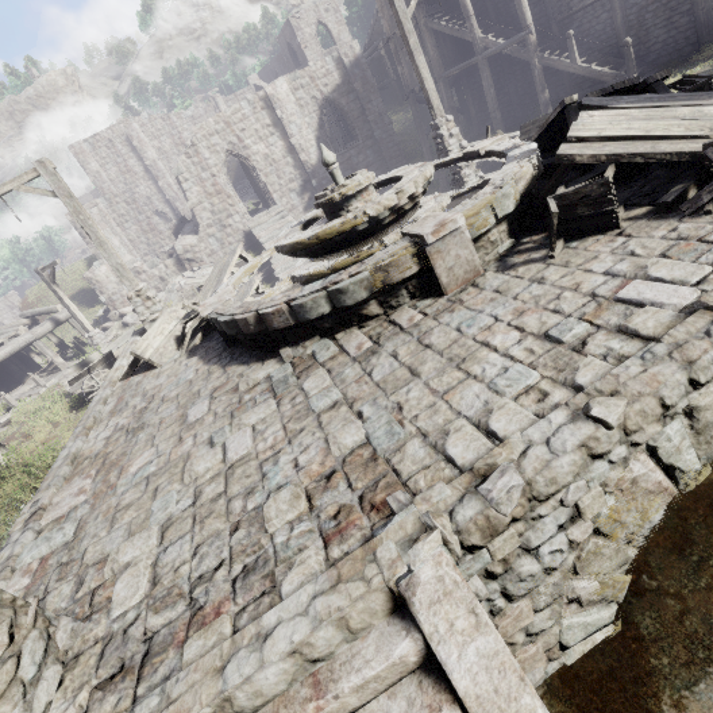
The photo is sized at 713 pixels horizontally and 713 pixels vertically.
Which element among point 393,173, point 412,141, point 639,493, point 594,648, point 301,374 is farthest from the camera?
point 412,141

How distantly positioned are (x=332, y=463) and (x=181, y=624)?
4.73 feet

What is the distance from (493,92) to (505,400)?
2164cm

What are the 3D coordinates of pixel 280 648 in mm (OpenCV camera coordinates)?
(-399, 1514, 2366)

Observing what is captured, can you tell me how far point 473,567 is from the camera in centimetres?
253

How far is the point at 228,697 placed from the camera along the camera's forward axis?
2306mm

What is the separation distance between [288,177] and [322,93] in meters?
5.30

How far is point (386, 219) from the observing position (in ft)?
21.2

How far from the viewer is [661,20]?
16110 mm

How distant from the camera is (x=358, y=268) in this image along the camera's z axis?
5197 millimetres

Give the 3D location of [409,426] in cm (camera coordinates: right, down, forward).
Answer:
(43, 55, 352)

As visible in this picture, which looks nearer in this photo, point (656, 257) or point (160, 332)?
point (656, 257)

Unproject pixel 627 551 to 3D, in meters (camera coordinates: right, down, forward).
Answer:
(1.79, 1.28, 2.97)

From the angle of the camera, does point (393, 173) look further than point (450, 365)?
Yes

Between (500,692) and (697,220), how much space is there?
14.0 ft

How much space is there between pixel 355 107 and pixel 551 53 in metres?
11.4

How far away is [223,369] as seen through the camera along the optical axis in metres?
6.69

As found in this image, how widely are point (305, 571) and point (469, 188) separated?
6194mm

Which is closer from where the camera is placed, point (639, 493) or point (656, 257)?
point (639, 493)

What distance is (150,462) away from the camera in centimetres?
516

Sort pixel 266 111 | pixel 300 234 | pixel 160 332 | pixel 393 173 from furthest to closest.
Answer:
pixel 266 111, pixel 160 332, pixel 393 173, pixel 300 234

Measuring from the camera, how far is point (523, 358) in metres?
3.56

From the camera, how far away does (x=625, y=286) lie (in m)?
3.64
